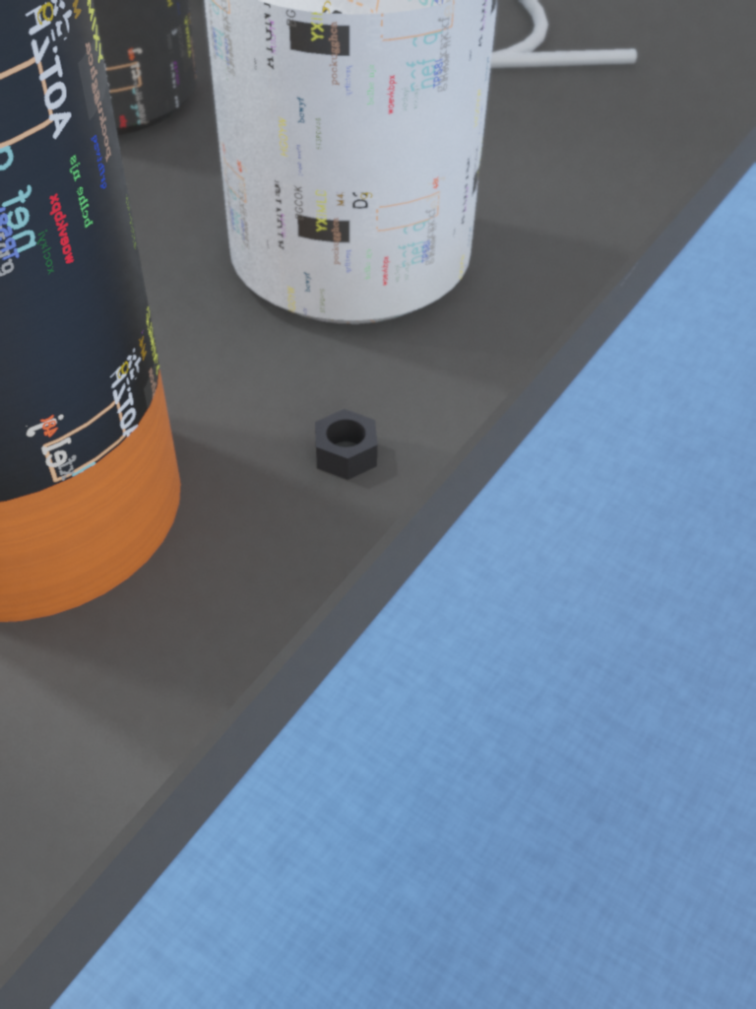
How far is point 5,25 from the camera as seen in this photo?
148 millimetres

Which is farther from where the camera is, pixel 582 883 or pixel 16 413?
pixel 582 883

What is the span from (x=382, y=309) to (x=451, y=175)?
4.3 centimetres

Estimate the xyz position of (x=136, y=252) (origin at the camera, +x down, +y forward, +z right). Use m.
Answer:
(-0.052, 0.207, -0.050)

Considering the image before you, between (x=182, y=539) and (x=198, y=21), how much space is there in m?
0.298

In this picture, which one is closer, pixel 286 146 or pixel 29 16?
pixel 29 16

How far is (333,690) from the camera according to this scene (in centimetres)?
99.3

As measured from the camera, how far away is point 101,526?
22.6cm

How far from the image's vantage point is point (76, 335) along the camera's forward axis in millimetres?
190

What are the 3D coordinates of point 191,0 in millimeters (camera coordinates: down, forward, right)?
(-230, 461, -85)

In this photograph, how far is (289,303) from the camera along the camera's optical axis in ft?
0.988

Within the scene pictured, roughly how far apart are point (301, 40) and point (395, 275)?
0.071 meters

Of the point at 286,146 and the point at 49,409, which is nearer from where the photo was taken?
the point at 49,409

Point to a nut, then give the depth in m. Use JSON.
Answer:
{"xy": [346, 432], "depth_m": 0.272}

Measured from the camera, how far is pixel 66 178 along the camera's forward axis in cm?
17.2

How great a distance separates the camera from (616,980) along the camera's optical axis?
0.820m

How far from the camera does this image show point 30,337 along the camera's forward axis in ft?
0.598

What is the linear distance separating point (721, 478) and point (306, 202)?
1.017 m
